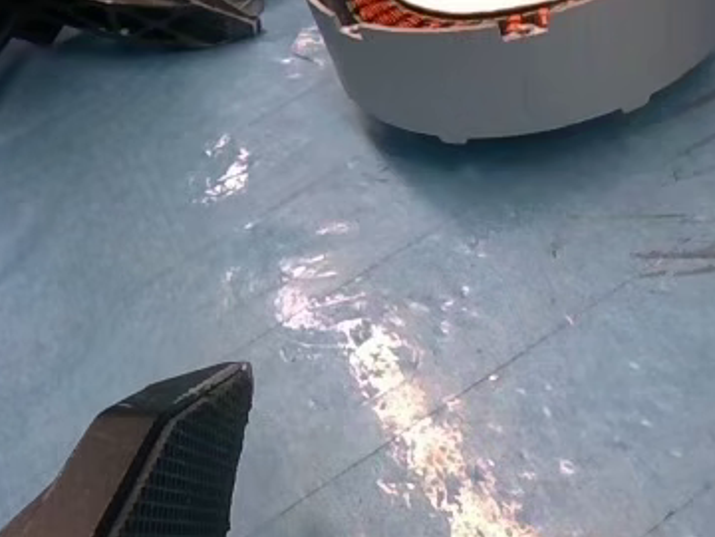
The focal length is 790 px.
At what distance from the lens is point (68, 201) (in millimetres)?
209

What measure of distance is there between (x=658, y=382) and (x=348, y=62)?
8.9cm

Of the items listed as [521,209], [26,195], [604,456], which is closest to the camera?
[604,456]

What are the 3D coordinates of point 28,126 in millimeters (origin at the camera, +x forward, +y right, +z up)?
(241, -96, 42)

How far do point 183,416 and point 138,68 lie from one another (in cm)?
18.5

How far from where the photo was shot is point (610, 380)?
124 mm

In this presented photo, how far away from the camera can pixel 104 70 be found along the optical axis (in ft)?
0.818

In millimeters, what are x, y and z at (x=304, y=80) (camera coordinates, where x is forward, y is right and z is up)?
(211, -13, 49)

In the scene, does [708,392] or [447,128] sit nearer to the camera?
[708,392]

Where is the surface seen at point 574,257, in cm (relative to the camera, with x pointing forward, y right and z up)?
(14.1, 4.0, 0.2)

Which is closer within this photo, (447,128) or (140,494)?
(140,494)

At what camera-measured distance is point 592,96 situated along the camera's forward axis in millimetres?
144

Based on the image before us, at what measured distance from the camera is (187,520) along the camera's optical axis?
8.1cm

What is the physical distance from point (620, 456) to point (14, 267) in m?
0.150

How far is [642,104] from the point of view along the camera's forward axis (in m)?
0.148

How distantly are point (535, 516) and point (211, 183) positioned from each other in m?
0.116

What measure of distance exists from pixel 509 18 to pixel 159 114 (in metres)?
0.110

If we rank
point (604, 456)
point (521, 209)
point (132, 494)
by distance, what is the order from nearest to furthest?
point (132, 494), point (604, 456), point (521, 209)

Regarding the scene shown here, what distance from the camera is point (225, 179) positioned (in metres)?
0.194

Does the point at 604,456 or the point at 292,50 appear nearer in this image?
the point at 604,456

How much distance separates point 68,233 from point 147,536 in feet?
0.466

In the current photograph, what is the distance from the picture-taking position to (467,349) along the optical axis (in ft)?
0.449

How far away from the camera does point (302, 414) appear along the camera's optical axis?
0.461ft
